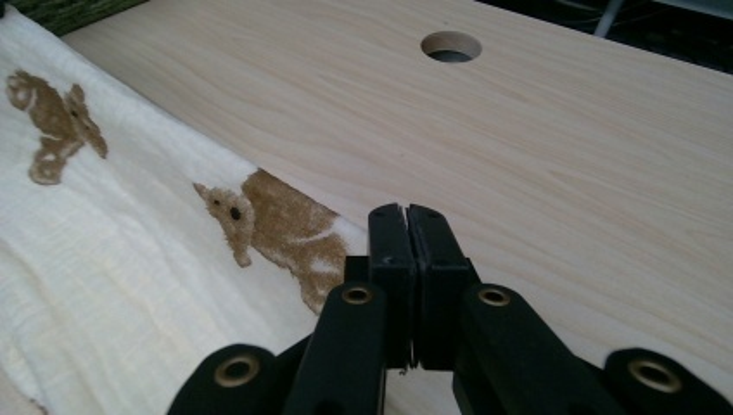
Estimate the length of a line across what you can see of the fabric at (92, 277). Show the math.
True span ≈ 13.2 cm
Edges: (21, 391), (188, 127)
Apparent span = sqrt((188 - 21)^2 + (391 - 127)^2) = 312 px
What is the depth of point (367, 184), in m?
0.220
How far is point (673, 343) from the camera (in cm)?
16.1
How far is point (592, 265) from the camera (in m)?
0.184
